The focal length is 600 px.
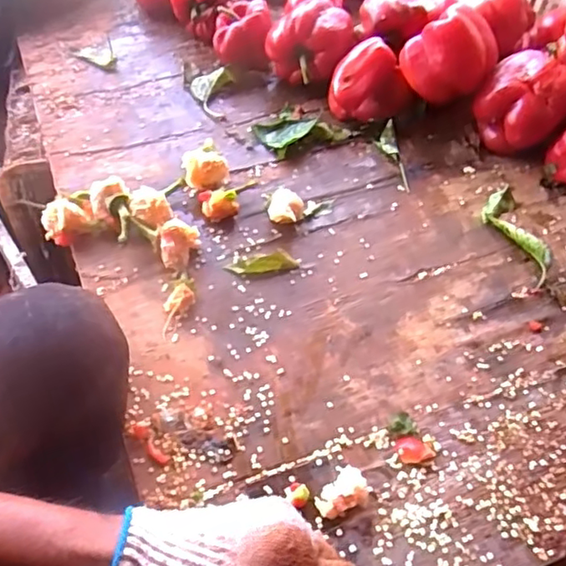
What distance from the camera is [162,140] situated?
0.731m

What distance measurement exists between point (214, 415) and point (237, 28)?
537 mm

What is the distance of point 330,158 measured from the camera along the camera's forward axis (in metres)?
0.727

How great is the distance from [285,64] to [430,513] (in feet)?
1.877

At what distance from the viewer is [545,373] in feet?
1.842

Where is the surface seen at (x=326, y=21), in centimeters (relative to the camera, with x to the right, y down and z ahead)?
(5.4, -32.3, 75.1)

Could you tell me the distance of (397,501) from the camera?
481 millimetres

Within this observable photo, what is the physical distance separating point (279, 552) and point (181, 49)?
29.67 inches

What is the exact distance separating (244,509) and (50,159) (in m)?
0.540

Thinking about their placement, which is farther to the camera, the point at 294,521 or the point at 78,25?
the point at 78,25

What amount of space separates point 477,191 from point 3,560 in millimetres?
609

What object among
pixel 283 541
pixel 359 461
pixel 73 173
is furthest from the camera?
pixel 73 173

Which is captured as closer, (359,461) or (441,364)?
(359,461)

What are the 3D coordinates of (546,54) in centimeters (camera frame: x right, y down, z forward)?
(30.7, -26.6, 71.1)

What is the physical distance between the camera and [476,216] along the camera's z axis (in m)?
0.680

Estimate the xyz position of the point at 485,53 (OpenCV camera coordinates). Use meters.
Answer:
(0.232, -0.263, 0.697)

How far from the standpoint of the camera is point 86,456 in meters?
0.452

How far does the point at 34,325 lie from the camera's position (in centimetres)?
42.6

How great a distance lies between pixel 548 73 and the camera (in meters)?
0.687

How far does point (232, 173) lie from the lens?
0.704 metres

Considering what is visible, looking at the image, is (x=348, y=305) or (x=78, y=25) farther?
(x=78, y=25)

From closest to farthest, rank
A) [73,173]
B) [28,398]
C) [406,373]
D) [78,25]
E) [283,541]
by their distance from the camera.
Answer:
[283,541] → [28,398] → [406,373] → [73,173] → [78,25]

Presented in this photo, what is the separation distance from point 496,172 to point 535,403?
306 millimetres
